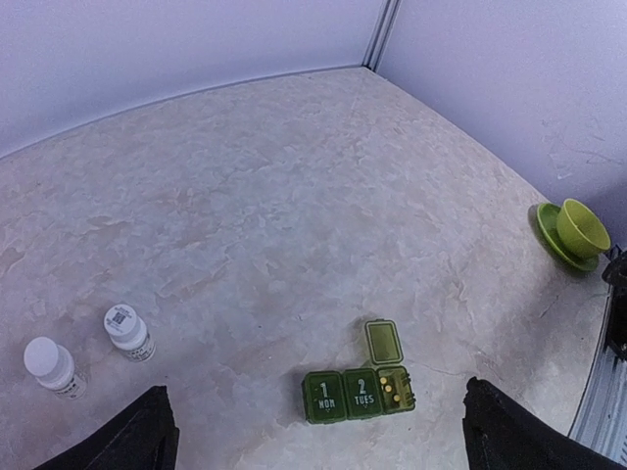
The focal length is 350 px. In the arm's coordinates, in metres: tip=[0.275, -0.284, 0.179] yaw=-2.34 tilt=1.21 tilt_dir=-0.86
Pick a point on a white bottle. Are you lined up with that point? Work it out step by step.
White bottle: pixel (49, 361)
Spot straight below the gripper: (264, 458)
Offset right in the image ≈ -0.152 m
Offset up in the image ≈ 0.029 m
Image right, in the arm's axes = (cos(yaw), sin(yaw)) = (cos(-2.34), sin(-2.34)) = (-0.696, -0.718)
Image up, in the arm's axes = (-sin(yaw), cos(yaw)) = (0.718, -0.696)
Move = offset right * image right + offset up * image up = -0.152 * (-0.696, -0.718) + 0.029 * (0.718, -0.696) = (0.127, 0.089) m
New position = tip + move = (0.275, -0.284) + (0.127, 0.089) = (0.402, -0.195) m
Distance to move = sqrt(0.127^2 + 0.089^2) = 0.155 m
Lined up (within 0.02 m)? 0.155 >= 0.02, so no
